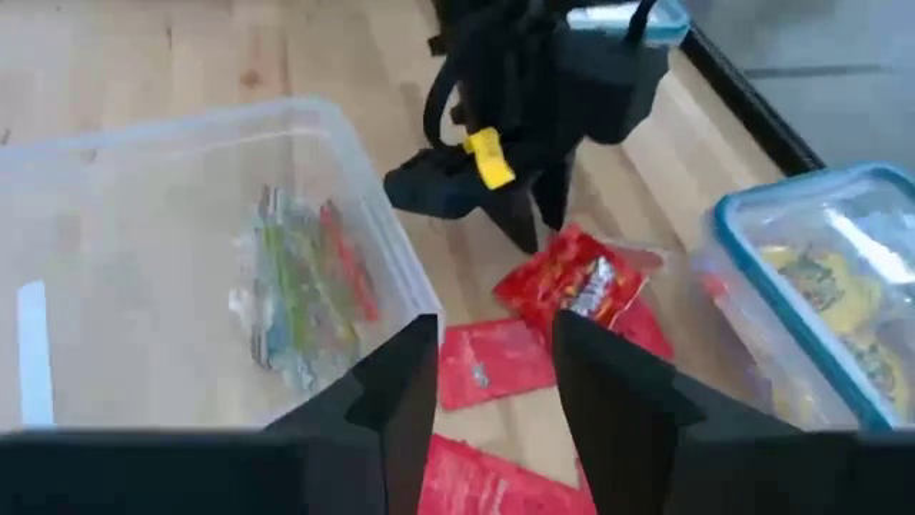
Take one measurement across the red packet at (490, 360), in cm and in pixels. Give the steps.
True span ≈ 4.3 cm
Opposite edges: (481, 324), (499, 396)
Span in the image = sqrt((499 - 481)^2 + (396 - 324)^2) = 74 px
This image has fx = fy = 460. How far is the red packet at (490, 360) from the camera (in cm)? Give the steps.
Distance = focal length * true span / span in the image = 460 * 4.3 / 74 = 26.7 cm
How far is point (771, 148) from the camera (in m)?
0.409
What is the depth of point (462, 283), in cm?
29.5
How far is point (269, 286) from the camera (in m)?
0.274
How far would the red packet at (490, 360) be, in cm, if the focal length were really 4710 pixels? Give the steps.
Distance = focal length * true span / span in the image = 4710 * 4.3 / 74 = 273.7 cm
